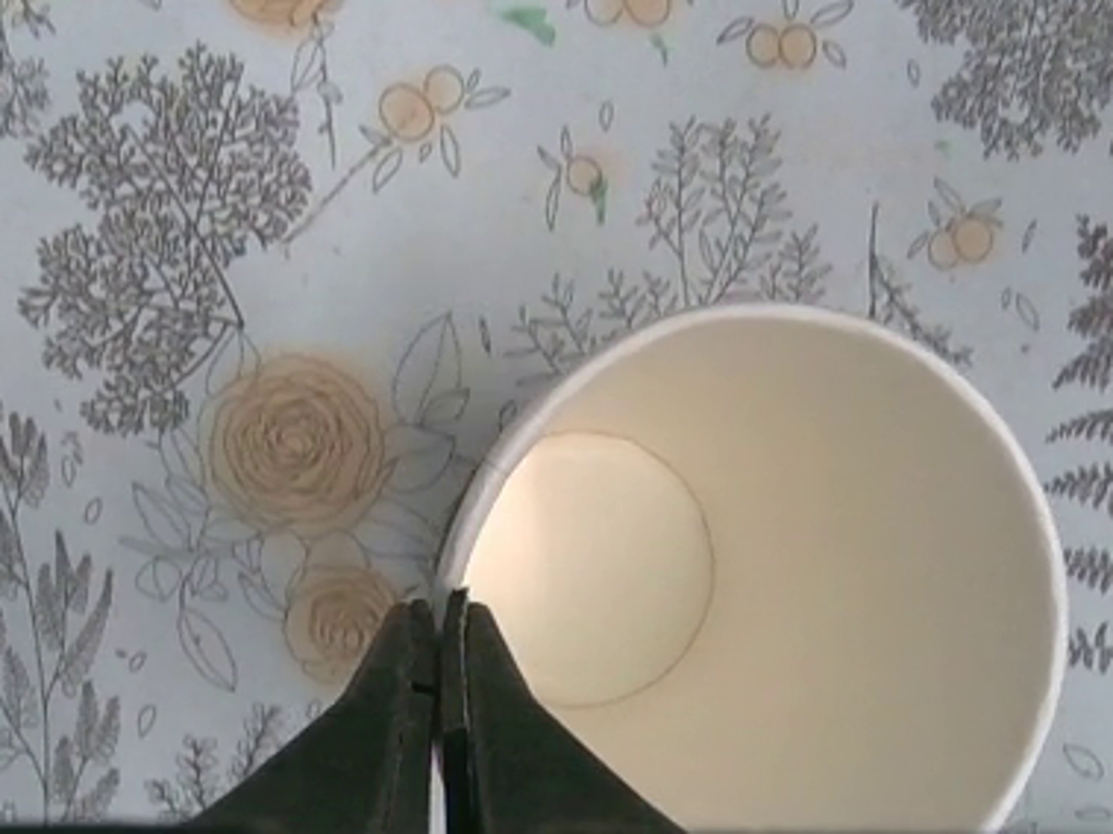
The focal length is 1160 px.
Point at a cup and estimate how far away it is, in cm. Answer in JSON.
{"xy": [756, 550], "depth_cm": 20.1}
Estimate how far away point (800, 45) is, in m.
0.264
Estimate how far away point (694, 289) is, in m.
0.264
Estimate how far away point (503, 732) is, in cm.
10.0
